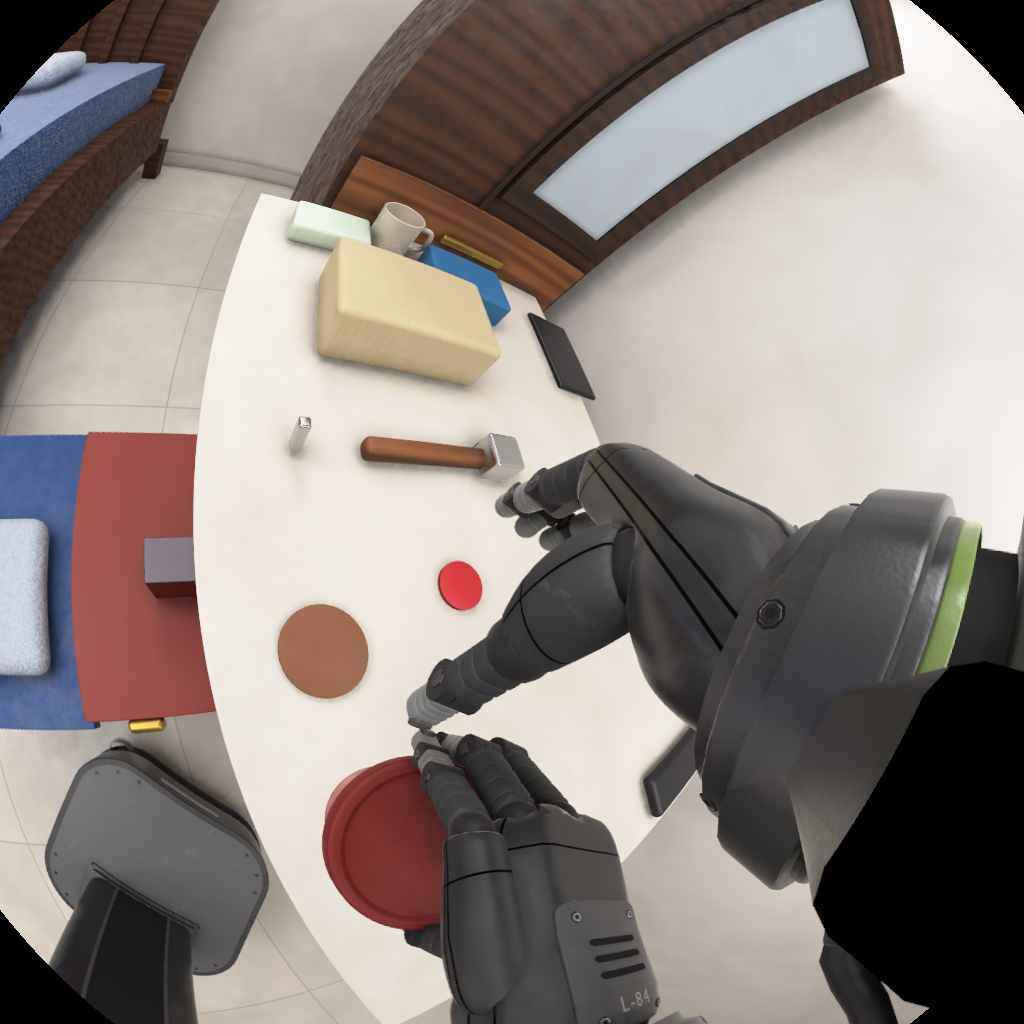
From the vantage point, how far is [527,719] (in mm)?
438

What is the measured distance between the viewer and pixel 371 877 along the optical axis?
92mm

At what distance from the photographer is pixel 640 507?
7.9 centimetres

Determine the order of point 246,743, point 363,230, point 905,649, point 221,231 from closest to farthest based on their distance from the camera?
point 905,649, point 246,743, point 363,230, point 221,231

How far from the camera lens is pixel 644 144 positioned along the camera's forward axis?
1.761ft

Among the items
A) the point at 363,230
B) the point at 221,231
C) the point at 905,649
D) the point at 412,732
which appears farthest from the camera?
the point at 221,231

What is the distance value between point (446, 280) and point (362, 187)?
31.1 cm

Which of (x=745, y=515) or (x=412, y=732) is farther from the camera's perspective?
(x=412, y=732)

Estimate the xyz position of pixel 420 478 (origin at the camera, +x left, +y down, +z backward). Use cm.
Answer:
(11.5, -4.2, -48.0)

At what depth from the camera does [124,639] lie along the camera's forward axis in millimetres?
331

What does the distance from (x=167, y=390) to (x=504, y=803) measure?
55.10 inches

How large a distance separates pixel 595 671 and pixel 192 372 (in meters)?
1.420

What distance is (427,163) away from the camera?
530 mm

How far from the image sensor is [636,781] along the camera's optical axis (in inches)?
20.18

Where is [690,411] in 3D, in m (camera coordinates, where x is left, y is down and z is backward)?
(-0.419, -0.236, -0.832)

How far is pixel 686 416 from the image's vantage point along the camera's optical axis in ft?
2.757

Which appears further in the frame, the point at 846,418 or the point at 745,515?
the point at 846,418

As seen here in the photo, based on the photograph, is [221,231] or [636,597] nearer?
[636,597]

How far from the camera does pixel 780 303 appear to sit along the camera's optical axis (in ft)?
2.111

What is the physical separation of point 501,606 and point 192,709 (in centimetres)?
47.5

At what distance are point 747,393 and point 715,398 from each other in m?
0.079

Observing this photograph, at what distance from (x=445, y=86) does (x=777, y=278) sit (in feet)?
2.600

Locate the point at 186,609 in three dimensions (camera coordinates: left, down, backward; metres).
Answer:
(0.473, 0.142, -0.417)
